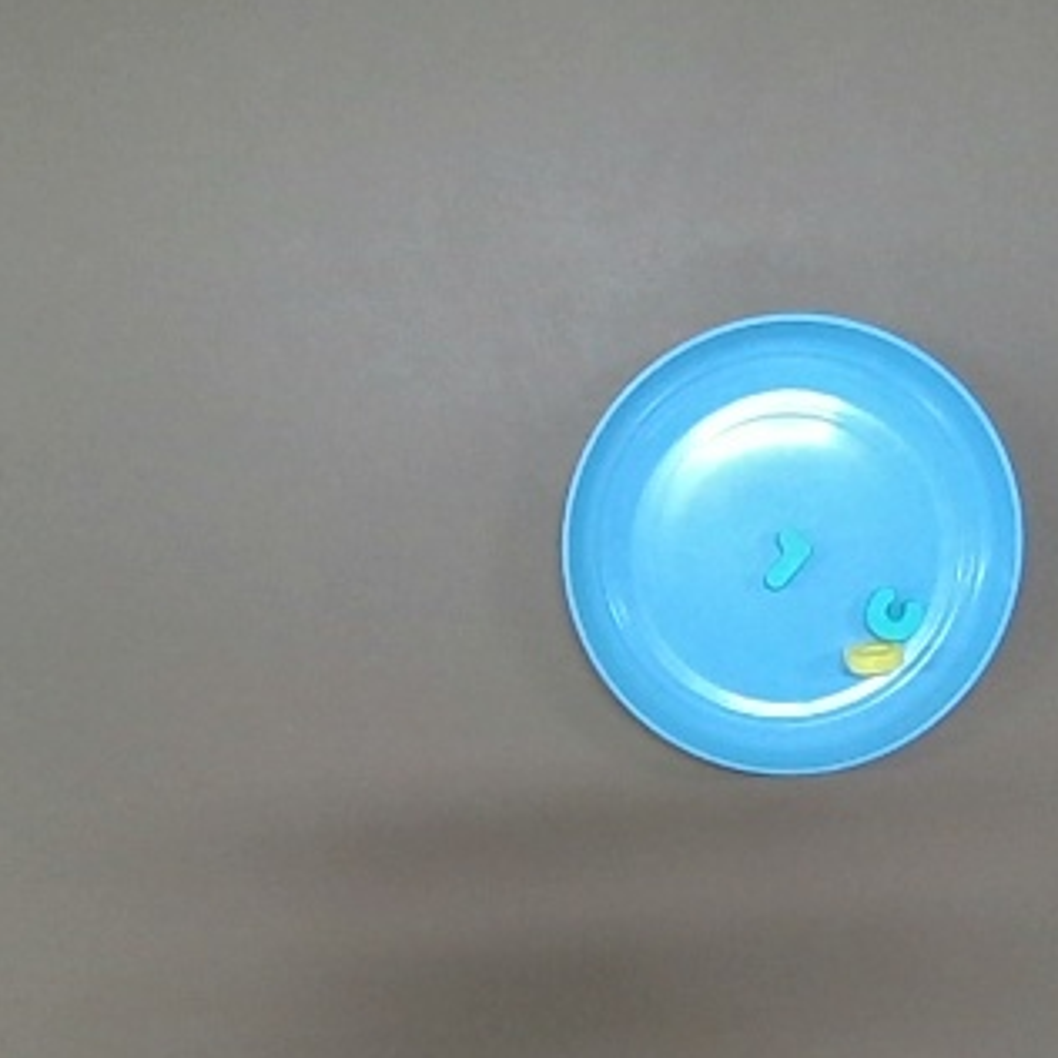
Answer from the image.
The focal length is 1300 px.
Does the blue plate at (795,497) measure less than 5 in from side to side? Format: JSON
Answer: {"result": false}
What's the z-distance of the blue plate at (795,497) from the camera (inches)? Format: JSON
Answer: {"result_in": 22.6}
